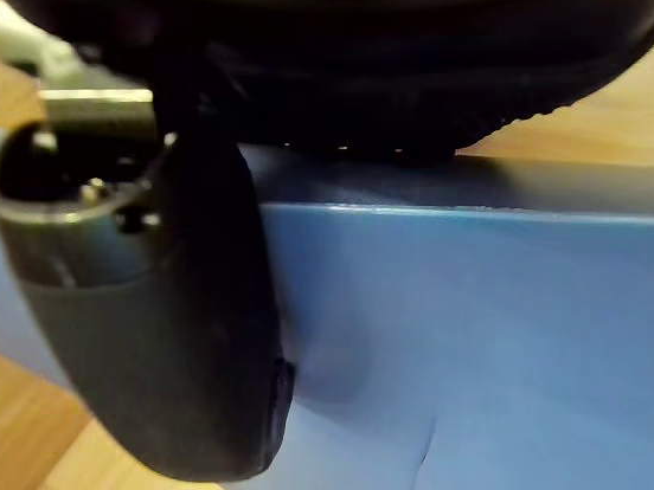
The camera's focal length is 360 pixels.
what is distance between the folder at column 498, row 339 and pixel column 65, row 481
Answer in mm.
Approximately 433 millimetres.
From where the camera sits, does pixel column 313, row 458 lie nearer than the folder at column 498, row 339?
No.
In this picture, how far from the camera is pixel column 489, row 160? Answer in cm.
It's about 6.7 centimetres away.
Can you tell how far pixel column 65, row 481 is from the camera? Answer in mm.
That's 341 millimetres.
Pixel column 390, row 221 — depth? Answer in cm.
6.2 centimetres, roughly.
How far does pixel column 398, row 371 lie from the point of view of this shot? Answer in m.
That's 0.079 metres.
